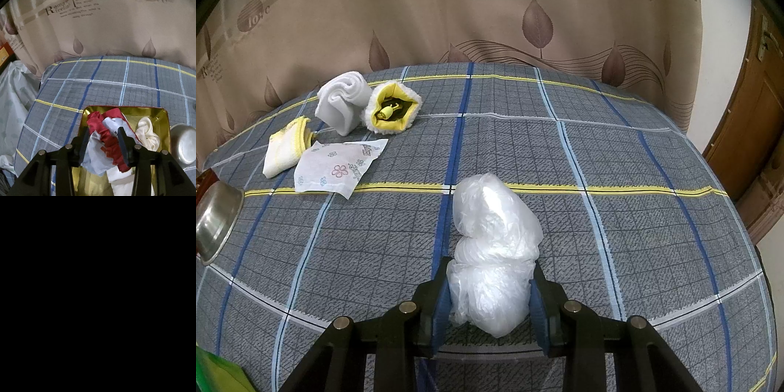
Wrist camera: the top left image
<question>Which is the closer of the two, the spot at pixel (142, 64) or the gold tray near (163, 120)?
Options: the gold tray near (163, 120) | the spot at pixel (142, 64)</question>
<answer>the gold tray near (163, 120)</answer>
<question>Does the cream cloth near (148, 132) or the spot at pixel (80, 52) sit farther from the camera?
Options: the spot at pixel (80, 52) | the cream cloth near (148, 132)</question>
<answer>the spot at pixel (80, 52)</answer>
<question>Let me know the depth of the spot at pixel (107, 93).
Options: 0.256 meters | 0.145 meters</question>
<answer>0.256 meters</answer>
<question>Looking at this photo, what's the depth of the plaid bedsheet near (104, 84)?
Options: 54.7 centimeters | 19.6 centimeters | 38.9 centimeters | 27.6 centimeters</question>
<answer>27.6 centimeters</answer>
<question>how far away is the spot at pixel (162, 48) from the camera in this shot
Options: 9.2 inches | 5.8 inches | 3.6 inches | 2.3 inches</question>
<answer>9.2 inches</answer>
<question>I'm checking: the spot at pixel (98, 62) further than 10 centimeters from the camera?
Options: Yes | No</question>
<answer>Yes</answer>
